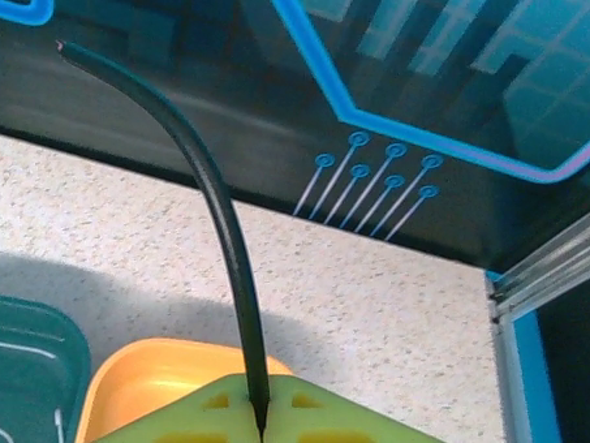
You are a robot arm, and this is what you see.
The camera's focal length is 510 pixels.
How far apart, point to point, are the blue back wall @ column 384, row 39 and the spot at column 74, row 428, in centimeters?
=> Close to 35.3 cm.
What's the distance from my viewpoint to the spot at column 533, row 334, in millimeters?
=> 588 mm.
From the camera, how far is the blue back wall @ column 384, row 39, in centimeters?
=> Looks like 38.8 cm.
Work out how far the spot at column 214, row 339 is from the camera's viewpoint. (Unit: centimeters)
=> I'd estimate 45.5 cm.
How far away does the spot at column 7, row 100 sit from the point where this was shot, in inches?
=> Roughly 18.3 in.
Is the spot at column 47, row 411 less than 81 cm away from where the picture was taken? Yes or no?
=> yes
